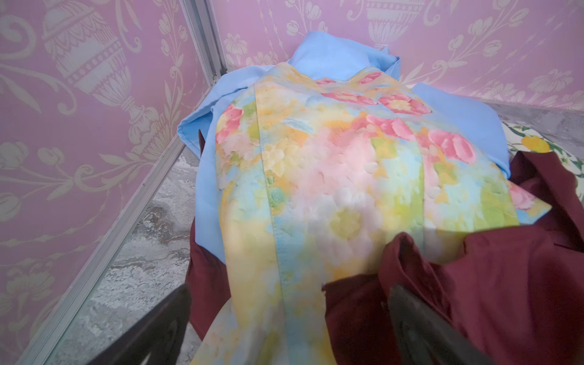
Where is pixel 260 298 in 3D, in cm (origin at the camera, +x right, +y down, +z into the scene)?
(-1.7, 6.5, 11.9)

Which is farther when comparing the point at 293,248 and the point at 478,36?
the point at 478,36

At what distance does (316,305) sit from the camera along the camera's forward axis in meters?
0.122

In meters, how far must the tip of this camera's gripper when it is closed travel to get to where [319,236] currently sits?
0.049

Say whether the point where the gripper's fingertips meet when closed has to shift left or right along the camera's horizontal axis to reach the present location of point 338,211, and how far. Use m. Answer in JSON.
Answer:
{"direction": "right", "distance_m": 0.034}

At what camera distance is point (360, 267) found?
13.0 centimetres

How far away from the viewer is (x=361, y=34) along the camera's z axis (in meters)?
0.349

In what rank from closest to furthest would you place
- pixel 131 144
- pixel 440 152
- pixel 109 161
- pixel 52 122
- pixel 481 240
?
pixel 481 240 → pixel 440 152 → pixel 52 122 → pixel 109 161 → pixel 131 144

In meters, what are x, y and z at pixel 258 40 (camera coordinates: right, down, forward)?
(-0.061, -0.251, 0.397)

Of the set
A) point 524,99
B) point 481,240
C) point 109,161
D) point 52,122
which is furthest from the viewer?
point 524,99

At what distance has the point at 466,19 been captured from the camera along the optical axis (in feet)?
0.993

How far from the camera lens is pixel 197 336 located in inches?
7.23

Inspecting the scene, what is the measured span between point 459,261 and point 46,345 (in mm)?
337

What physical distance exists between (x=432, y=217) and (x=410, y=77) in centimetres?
34.3

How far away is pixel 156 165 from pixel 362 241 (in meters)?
0.351

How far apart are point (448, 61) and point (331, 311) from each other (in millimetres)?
424

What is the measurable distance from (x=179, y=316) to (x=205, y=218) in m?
0.106

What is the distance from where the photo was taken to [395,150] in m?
0.140

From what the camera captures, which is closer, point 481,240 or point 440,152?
point 481,240

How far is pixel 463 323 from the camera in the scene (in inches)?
4.11

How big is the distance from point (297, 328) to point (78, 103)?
30.6 centimetres

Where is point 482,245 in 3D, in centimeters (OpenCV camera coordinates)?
(11.7, 3.8, 12.4)

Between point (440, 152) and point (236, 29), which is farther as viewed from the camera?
point (236, 29)

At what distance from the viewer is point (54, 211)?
22.1 cm

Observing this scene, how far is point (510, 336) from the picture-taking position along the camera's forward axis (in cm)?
10.9

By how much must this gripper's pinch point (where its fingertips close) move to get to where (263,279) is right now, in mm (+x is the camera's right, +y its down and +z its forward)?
(-15, 5, 29)

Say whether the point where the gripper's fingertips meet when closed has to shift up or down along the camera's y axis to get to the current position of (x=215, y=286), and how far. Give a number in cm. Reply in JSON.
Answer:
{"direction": "down", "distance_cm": 4.1}
